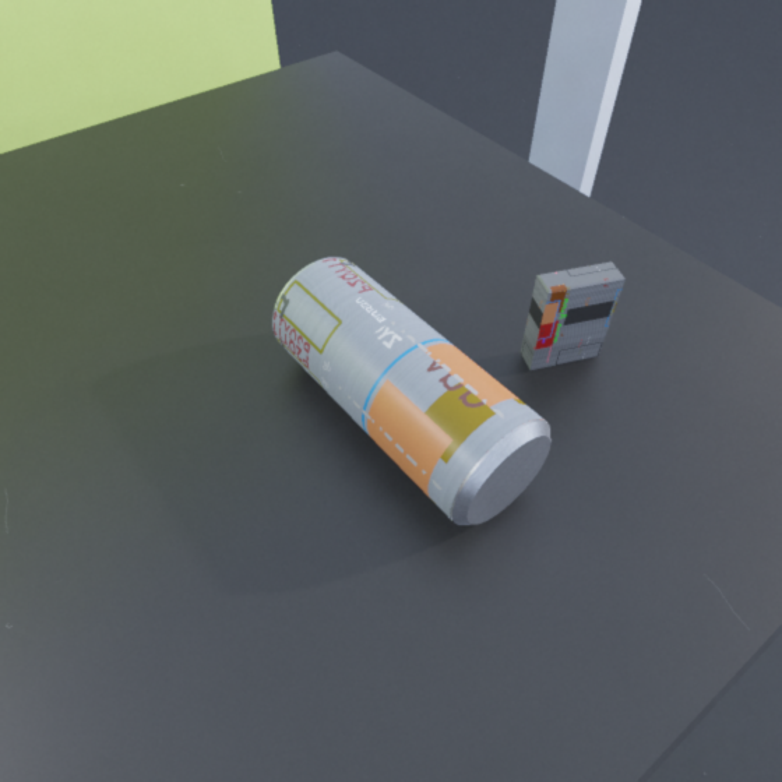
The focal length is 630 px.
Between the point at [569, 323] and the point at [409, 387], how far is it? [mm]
97
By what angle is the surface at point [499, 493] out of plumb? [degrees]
0
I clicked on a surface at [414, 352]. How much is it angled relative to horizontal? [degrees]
2
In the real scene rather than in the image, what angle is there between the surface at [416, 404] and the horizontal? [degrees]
34
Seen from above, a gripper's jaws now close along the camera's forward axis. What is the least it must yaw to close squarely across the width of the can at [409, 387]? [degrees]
51
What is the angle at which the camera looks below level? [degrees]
50
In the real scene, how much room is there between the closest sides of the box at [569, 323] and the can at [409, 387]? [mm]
42
